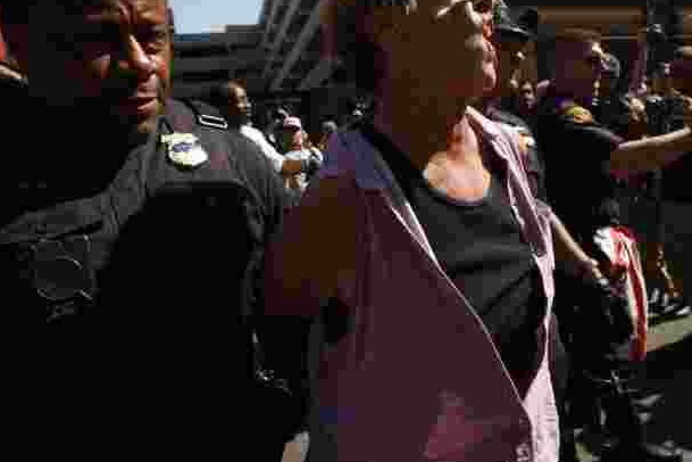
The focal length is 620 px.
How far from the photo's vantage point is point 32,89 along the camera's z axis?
1.17 metres

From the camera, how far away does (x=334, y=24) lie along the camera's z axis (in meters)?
1.74

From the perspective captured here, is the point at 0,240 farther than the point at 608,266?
No

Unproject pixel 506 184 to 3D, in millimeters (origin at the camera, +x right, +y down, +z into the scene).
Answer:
(458, -131, 1719)

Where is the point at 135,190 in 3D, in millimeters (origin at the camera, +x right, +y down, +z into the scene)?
(-380, -78, 1194)

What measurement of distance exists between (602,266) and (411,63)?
1.57 m

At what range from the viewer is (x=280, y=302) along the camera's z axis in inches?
52.5

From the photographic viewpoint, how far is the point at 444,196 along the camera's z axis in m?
1.52

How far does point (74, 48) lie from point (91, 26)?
5 cm

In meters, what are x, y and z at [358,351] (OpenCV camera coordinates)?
(0.03, 0.27, 1.42)

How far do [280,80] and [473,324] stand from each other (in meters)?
80.8

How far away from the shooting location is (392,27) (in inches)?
61.7

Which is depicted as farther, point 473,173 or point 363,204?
point 473,173

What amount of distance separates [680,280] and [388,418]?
445 cm

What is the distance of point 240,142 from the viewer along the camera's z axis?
145cm

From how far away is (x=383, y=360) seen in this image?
141 centimetres

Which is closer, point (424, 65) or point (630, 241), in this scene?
point (424, 65)

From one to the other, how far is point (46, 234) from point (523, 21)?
85.2 inches

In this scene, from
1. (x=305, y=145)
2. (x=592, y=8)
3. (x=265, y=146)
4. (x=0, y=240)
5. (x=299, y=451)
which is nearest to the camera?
(x=0, y=240)

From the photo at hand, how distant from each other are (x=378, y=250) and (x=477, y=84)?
542mm

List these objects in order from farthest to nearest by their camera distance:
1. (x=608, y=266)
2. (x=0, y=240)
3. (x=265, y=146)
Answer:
(x=265, y=146), (x=608, y=266), (x=0, y=240)

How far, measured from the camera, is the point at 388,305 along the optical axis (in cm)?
139

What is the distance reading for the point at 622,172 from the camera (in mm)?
2525
